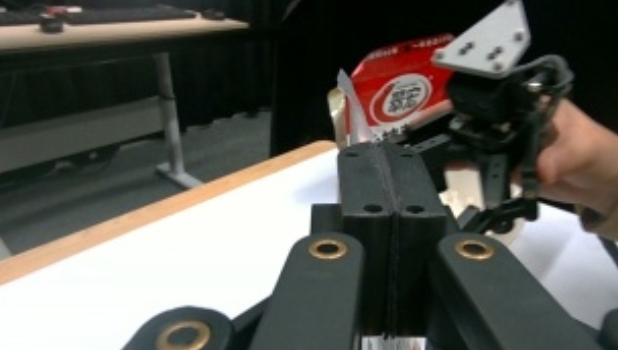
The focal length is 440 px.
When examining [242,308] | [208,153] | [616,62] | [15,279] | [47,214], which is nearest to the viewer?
[242,308]

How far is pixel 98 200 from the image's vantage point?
196.7 cm

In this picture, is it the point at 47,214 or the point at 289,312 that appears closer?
the point at 289,312

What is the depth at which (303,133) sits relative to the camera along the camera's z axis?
1.710 m

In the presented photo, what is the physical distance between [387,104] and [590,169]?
0.863ft

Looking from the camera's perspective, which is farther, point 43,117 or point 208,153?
point 208,153

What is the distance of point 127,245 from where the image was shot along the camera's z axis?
525mm

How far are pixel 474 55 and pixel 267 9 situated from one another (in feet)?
8.194

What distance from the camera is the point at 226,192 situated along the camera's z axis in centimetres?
65.2

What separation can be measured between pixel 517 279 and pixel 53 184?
2.337 m

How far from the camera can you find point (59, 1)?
1.800 m

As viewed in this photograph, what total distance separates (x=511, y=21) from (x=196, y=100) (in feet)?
8.239

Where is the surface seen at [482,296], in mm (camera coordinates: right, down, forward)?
(26, 18, 62)

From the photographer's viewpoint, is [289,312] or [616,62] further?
[616,62]

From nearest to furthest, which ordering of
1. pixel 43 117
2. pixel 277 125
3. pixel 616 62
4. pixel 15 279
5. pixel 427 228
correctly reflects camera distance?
pixel 427 228, pixel 15 279, pixel 616 62, pixel 277 125, pixel 43 117

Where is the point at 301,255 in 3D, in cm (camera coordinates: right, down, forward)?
(-0.1, 1.4, 7.6)

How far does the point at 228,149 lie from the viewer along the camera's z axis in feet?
8.126

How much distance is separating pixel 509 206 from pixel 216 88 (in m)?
2.562

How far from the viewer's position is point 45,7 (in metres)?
1.663

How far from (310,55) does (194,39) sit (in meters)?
0.372

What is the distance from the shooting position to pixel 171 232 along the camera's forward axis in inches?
21.50

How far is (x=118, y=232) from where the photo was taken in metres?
0.547

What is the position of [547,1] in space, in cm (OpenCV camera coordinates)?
(51.0, -37.1, 91.9)
